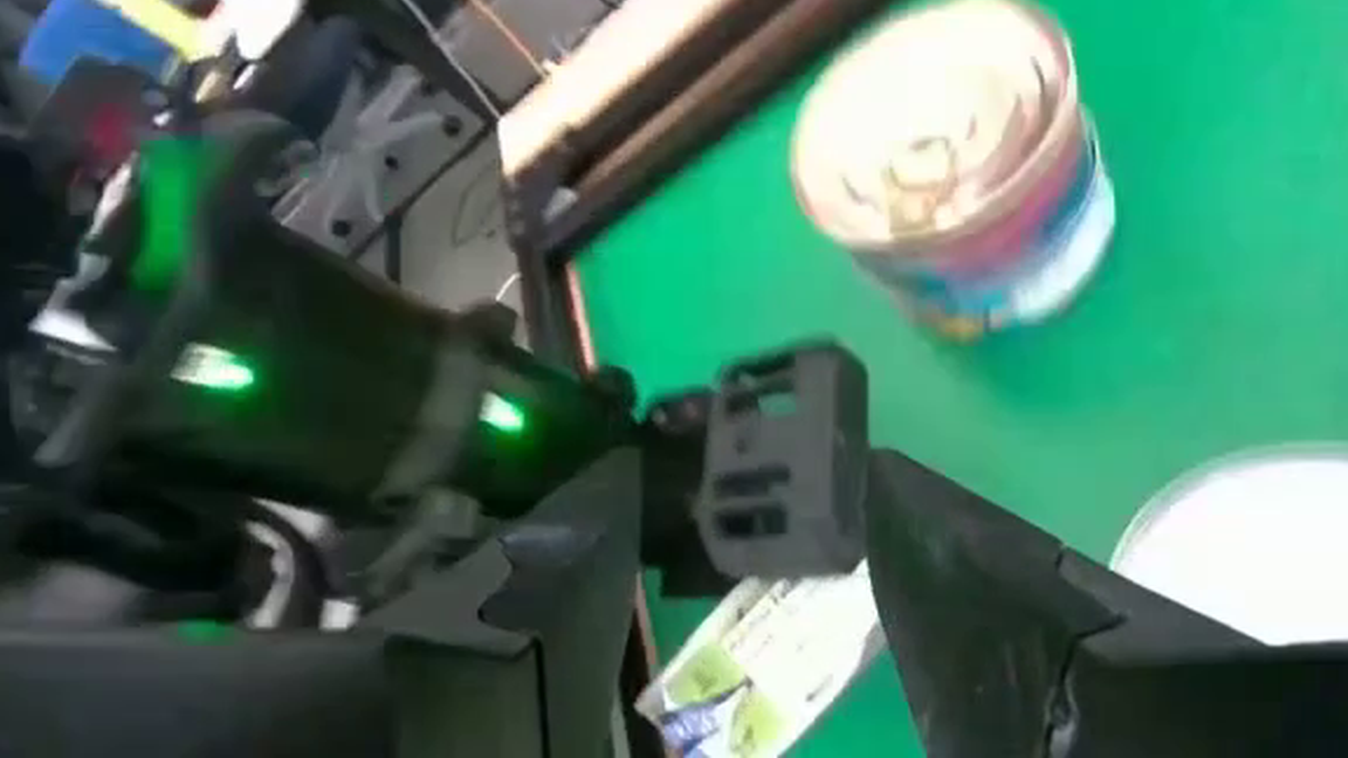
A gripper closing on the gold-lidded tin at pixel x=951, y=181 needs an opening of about 0.083m.
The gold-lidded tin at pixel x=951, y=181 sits 0.215m from the camera.
